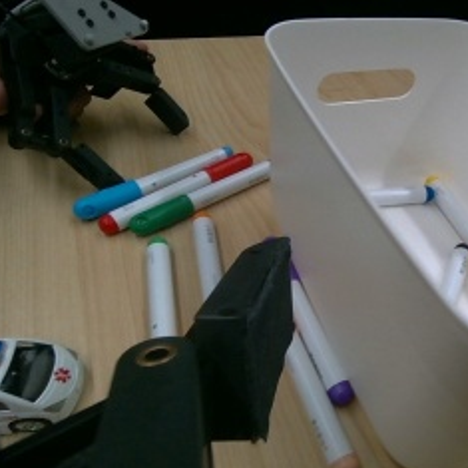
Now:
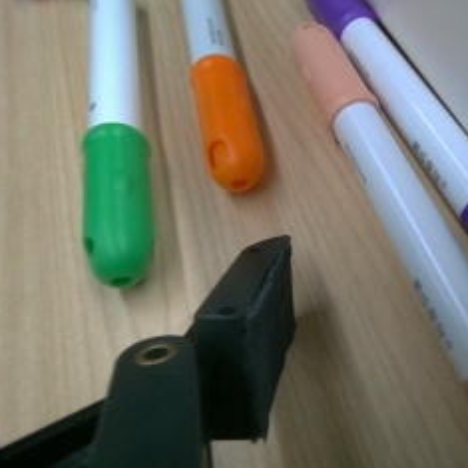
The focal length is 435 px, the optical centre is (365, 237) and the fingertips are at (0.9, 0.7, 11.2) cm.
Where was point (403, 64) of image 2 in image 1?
[309, 309]
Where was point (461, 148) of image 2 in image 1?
[330, 357]
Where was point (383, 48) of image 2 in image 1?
[301, 300]
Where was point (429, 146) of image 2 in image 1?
[316, 355]
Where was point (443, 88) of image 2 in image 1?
[326, 327]
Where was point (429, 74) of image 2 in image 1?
[321, 317]
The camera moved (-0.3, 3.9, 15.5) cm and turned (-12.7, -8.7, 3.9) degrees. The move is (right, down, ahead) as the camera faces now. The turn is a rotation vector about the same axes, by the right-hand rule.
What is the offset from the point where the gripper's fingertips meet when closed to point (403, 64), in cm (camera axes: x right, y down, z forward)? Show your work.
Same point in image 1: (309, 309)
Lens distortion: small
Corrected for the turn = (309, 309) rotated by (12.7, 8.7, -3.9) degrees = (378, 213)
Shift in y = 213 − 64 = 149 px
Pixels from centre = 213 − 237 = -24 px
Depth = (focal length × move down − pixels from centre × move ahead) / shift = (435 × 3.9 − (-24) × 15.5) / 149 = (1696.5 − (-372)) / 149 = 2068.5 / 149 = 13.9 cm
Right of the camera = (x − centre x) × depth / focal length = (403 − 365) × 13.9 / 435 = 1.2 cm
Down from the camera = (y − centre y) × depth / focal length = (64 − 237) × 13.9 / 435 = -5.5 cm
Offset = (right, down, depth) − fingertips = (1.2, -5.5, 13.9) − (0.9, 0.7, 11.2) = (0.3, -6.2, 2.7) cm
Between the fingers? no
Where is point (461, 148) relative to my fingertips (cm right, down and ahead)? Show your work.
Same point in image 1: (330, 357)
Lens distortion: small
Corrected for the turn = (330, 357) rotated by (12.7, 8.7, -3.9) degrees = (401, 257)
Shift in y = 257 − 148 = 109 px
Pixels from centre = 257 − 237 = 20 px
Depth = (focal length × move down − pixels from centre × move ahead) / shift = (435 × 3.9 − 20 × 15.5) / 109 = (1696.5 − 310) / 109 = 1386.5 / 109 = 12.7 cm
Right of the camera = (x − centre x) × depth / focal length = (461 − 365) × 12.7 / 435 = 2.8 cm
Down from the camera = (y − centre y) × depth / focal length = (148 − 237) × 12.7 / 435 = -2.6 cm
Offset = (right, down, depth) − fingertips = (2.8, -2.6, 12.7) − (0.9, 0.7, 11.2) = (1.9, -3.3, 1.5) cm
Between the fingers? no
